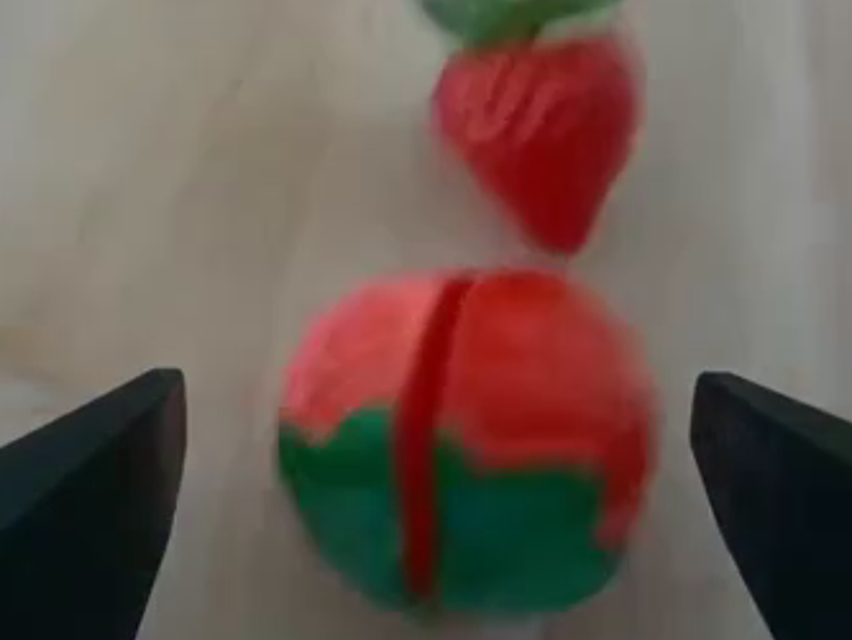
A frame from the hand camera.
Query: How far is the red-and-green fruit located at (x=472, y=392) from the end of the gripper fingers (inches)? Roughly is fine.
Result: 1 inch
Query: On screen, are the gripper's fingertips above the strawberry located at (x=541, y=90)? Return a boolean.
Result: false
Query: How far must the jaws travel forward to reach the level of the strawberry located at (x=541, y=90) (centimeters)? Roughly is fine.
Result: 2 centimeters
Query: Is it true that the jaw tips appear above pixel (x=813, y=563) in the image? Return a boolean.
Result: true
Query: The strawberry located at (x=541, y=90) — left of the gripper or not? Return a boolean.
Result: false
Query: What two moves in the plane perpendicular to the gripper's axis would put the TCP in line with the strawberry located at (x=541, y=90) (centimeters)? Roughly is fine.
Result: 1 centimeter right / 4 centimeters up
